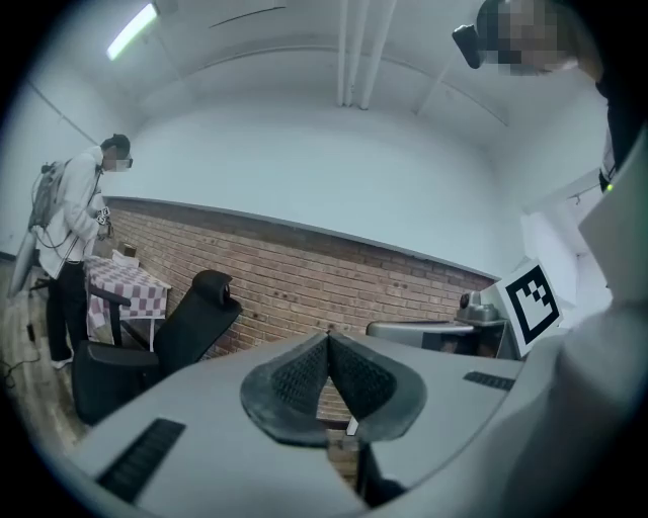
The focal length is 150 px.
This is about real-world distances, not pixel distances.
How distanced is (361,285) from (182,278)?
1387mm

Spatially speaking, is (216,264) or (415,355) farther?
(216,264)

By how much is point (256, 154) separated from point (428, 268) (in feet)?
5.232

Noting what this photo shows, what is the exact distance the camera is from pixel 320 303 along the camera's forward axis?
972 mm

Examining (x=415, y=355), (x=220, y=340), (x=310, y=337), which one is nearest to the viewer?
(x=415, y=355)

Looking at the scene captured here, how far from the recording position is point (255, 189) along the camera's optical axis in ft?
3.141

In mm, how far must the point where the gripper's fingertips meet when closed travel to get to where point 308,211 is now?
898

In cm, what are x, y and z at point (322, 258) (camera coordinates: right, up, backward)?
(-1.8, -1.5, -102.6)

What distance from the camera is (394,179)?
1.001 m

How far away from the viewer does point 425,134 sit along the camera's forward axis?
113.0cm

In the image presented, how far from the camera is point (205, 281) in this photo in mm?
753

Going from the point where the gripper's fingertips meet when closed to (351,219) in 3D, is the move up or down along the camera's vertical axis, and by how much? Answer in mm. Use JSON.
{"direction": "up", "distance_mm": 287}

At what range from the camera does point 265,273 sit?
39.18 inches

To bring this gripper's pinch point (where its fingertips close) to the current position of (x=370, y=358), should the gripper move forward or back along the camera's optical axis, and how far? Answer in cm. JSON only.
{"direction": "back", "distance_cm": 4.3}

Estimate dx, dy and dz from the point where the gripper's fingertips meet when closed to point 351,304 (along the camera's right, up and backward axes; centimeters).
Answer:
(16.7, -26.2, -86.7)

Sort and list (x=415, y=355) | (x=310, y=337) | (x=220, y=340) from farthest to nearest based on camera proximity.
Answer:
(x=220, y=340) > (x=310, y=337) > (x=415, y=355)

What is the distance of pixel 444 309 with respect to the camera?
3.215 feet

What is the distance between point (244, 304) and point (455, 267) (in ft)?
5.376

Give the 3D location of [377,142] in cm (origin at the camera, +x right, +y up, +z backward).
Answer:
(43.0, 94.8, -106.5)

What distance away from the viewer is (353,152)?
1033 millimetres

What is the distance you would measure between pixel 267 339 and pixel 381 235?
3.298ft

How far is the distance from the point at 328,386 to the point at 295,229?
3.713 feet

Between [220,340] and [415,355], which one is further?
[220,340]

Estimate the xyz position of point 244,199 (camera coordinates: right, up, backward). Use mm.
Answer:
(-550, 386, -944)

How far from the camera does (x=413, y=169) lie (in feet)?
3.376

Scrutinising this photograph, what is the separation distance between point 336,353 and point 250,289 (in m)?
1.030

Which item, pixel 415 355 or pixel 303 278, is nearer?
pixel 415 355
